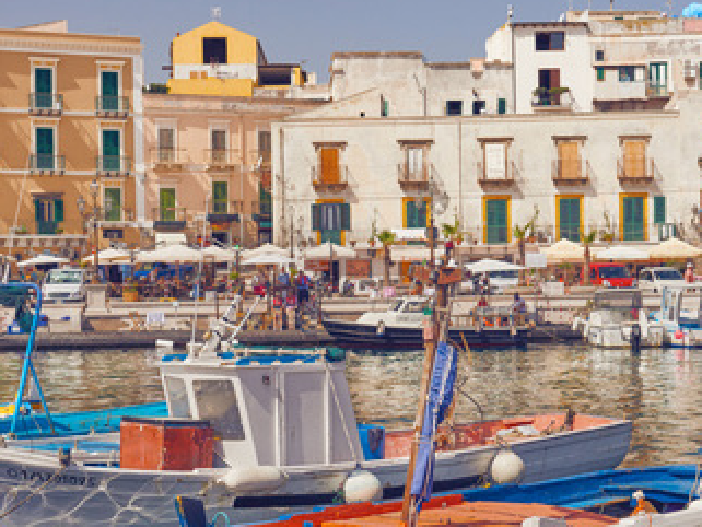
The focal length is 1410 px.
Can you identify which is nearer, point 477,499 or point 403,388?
point 477,499

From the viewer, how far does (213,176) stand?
203 feet

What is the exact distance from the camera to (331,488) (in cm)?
1412

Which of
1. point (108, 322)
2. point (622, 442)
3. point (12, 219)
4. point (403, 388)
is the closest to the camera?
point (622, 442)

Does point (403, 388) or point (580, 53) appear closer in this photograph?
point (403, 388)

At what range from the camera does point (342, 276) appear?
5690cm

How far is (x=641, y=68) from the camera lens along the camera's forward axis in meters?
61.5

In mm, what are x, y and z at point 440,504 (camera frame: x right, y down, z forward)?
(824, 2208, 12879)

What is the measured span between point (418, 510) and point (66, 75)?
49.7 m

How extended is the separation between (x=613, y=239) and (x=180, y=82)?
22.2m

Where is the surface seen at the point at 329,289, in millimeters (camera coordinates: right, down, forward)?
(-848, 1020, 54668)

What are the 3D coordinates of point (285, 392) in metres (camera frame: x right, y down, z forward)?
(-0.66, 1.31, 14.24)

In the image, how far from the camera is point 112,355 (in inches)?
1542

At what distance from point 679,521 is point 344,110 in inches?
1990

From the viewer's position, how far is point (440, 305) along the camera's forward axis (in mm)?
11981

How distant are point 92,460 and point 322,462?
98.1 inches

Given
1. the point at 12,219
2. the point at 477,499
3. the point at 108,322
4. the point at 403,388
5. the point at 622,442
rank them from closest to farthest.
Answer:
the point at 477,499 < the point at 622,442 < the point at 403,388 < the point at 108,322 < the point at 12,219

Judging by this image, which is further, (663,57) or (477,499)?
(663,57)

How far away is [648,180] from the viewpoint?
57513 millimetres

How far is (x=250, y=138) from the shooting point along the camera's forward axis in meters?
62.6

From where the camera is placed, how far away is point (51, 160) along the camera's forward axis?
2297 inches

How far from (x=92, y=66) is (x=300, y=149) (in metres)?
9.55

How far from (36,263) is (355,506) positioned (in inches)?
1652
